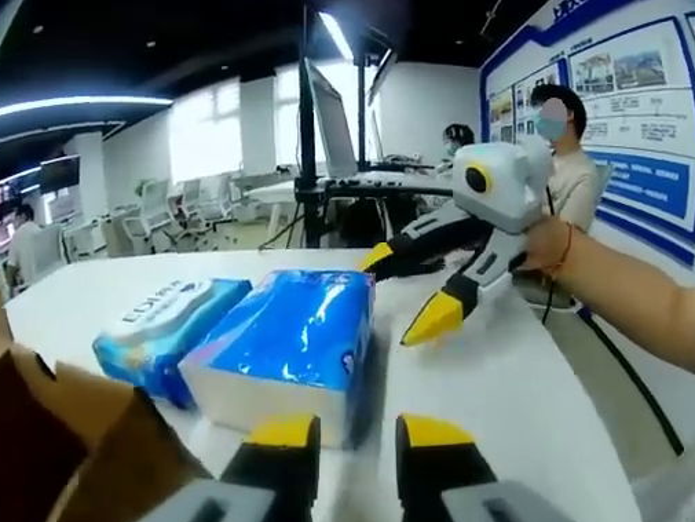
Q: Can you estimate how far the white table located at (497,411) is from the blue tissue pack located at (284,349)? Give it in centimeters. Answer in JSON.
A: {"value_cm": 14.3}
Q: When you look at this picture and think about how far things are from the camera, which would you say is nearer, the masked person located at (566,149) or the white table located at (497,411)? Answer in JSON.
A: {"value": "white table"}
Q: What's the z-distance of the blue tissue pack located at (284,349) from the camera? Give it in centimeters. Answer in JSON.
A: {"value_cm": 14.7}
